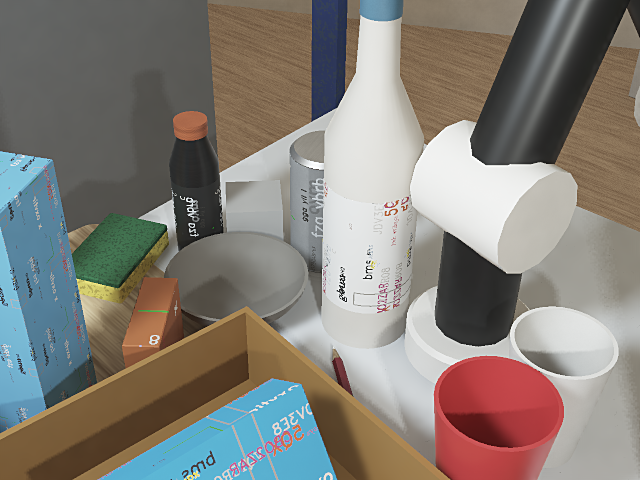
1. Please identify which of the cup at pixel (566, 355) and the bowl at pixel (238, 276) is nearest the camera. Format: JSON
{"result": "cup"}
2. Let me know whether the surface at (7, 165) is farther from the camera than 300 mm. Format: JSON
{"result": true}
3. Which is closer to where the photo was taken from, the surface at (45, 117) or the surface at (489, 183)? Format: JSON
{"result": "surface at (489, 183)"}
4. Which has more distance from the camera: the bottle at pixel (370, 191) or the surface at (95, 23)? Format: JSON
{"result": "surface at (95, 23)"}
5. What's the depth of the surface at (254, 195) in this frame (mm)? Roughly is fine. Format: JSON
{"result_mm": 837}
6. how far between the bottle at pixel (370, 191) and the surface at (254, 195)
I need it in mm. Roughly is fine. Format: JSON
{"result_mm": 213}
